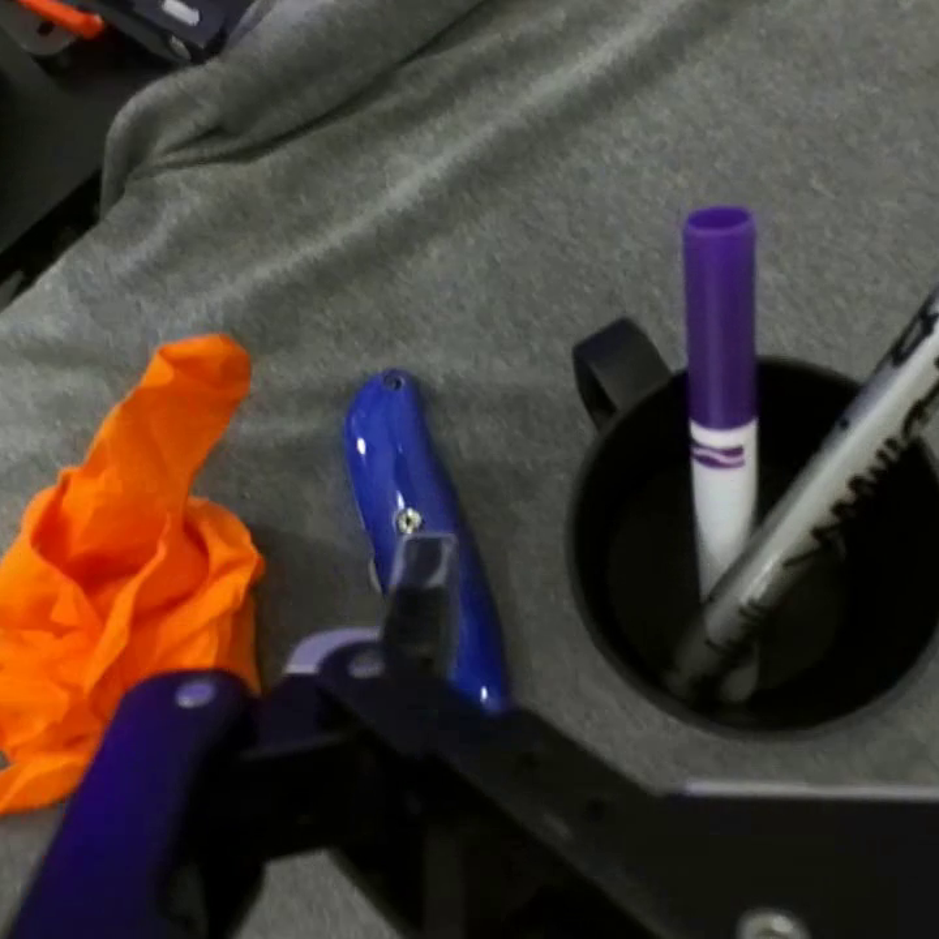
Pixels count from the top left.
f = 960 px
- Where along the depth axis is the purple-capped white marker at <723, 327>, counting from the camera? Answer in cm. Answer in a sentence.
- Along the camera's viewing axis, the purple-capped white marker at <723, 327> is 19.3 cm out.
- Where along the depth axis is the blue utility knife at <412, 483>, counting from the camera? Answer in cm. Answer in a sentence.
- Along the camera's viewing axis, the blue utility knife at <412, 483> is 33.1 cm out.
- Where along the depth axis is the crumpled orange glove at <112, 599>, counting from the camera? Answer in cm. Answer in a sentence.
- Along the camera's viewing axis, the crumpled orange glove at <112, 599> is 29.2 cm out.
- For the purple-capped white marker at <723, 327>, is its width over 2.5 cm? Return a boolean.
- False
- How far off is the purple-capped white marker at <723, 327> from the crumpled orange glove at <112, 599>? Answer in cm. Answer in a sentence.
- The distance of the crumpled orange glove at <112, 599> from the purple-capped white marker at <723, 327> is about 20.6 cm.
